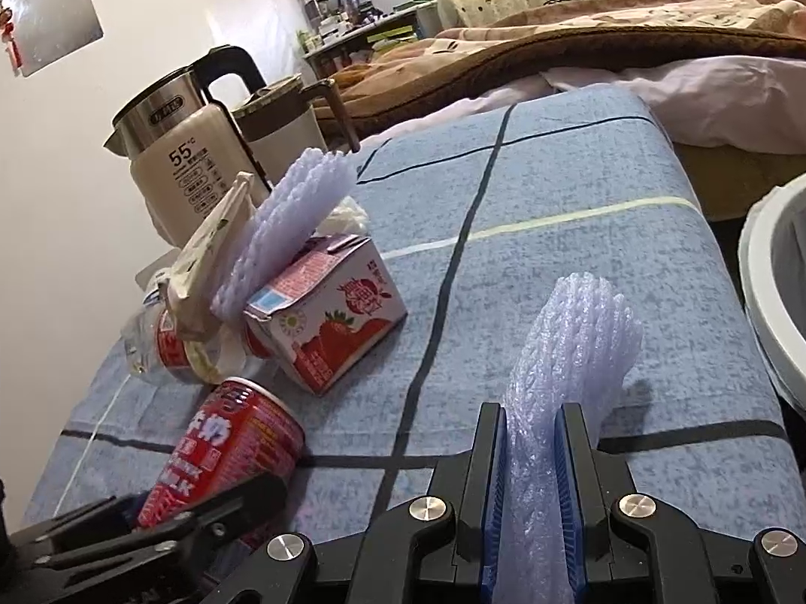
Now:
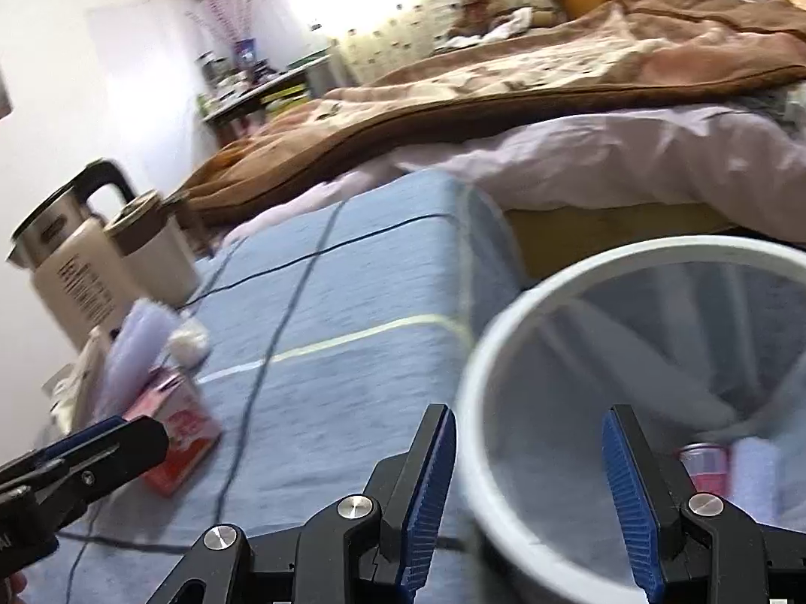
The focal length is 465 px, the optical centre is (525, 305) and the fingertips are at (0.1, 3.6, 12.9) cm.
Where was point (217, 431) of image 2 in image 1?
[399, 313]
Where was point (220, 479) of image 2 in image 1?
[408, 369]
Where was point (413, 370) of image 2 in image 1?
[680, 246]
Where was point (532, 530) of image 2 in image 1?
out of view
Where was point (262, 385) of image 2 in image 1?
[460, 263]
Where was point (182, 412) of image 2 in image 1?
[358, 282]
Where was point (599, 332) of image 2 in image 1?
out of view
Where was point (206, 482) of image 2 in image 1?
[383, 373]
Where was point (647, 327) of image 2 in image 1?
out of view
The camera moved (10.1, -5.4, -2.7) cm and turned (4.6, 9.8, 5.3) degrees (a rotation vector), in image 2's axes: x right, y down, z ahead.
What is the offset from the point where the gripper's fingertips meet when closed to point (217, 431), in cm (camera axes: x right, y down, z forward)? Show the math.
Match in image 1: (399, 313)
Lens distortion: too large to triangulate
Depth by eye ≈ 25.4 cm
Right of the camera ≈ -20.7 cm
Down from the camera ≈ 8.5 cm
From the fingertips = (right, down, depth) - fingertips = (-20.7, 8.5, 25.4) - (0.1, 3.6, 12.9) = (-20.8, 4.9, 12.5) cm
If I closed now, would that point be between the fingertips? no
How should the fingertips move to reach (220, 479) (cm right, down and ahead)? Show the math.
Match in image 1: (408, 369)
Lens distortion: too large to triangulate
Depth by eye ≈ 22.6 cm
Right of the camera ≈ -18.8 cm
Down from the camera ≈ 10.8 cm
From the fingertips = (right, down, depth) - fingertips = (-18.8, 10.8, 22.6) - (0.1, 3.6, 12.9) = (-18.9, 7.2, 9.7) cm
If I closed now, would that point be between the fingertips? no
